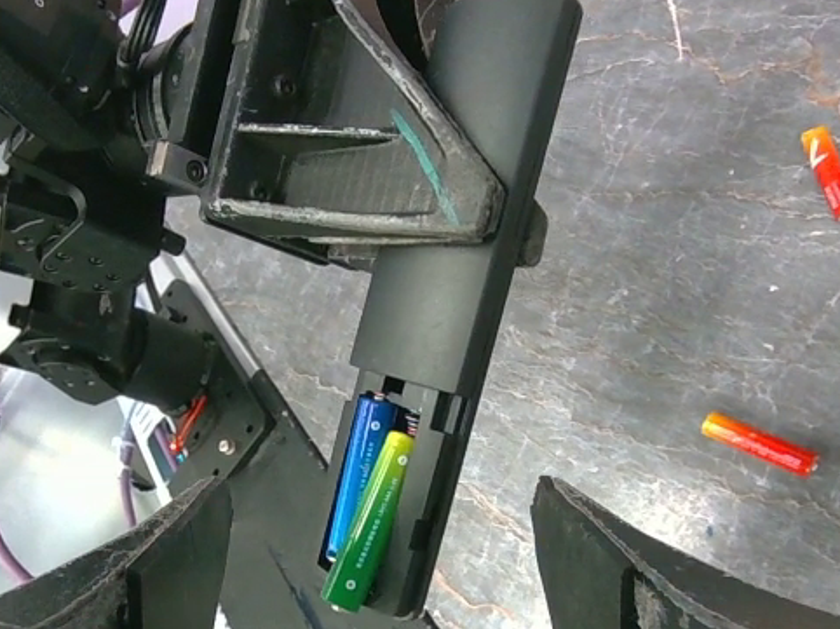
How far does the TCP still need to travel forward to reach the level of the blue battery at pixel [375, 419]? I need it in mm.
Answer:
It's 23 mm.
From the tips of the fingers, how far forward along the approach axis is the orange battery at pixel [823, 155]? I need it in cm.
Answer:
Approximately 17.5 cm.
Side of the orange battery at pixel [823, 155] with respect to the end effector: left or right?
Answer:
For the orange battery at pixel [823, 155], it's right.
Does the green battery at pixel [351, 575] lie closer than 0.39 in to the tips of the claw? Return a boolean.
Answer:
false
